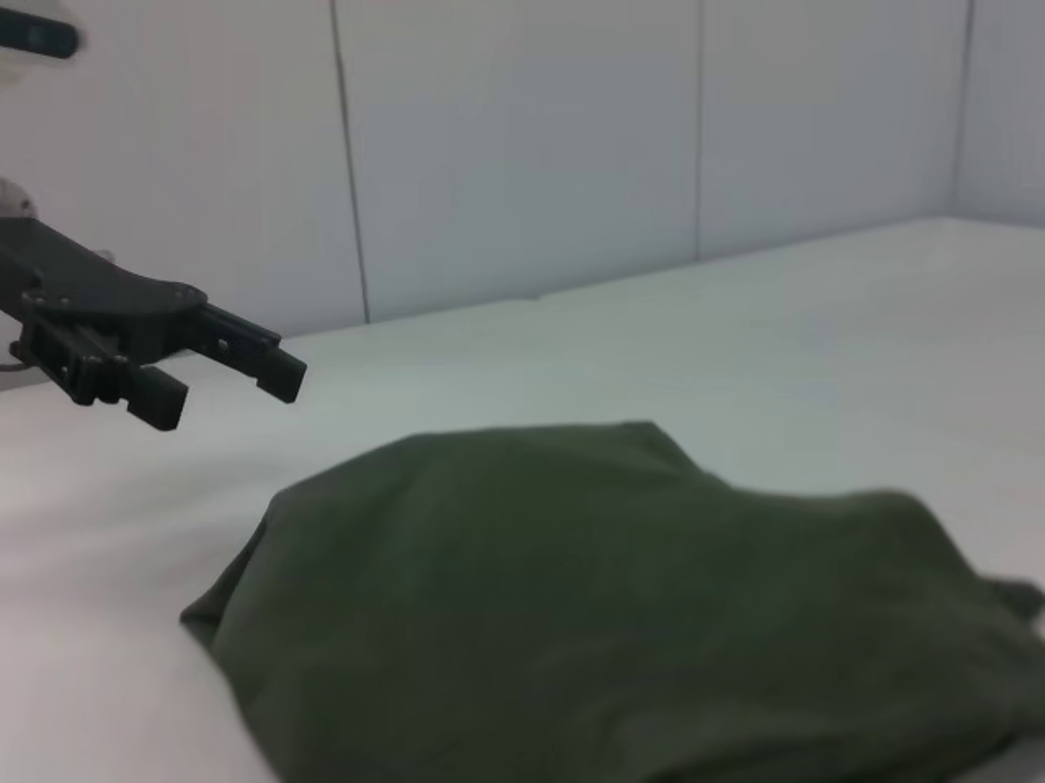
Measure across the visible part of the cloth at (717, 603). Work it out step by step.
True size ≈ 31.3 cm
Edges: (193, 603), (1004, 603)
Apparent size = 1004 - 193 = 811 px
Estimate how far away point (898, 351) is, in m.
0.705
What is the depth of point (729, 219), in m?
1.076
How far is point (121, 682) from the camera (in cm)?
36.5
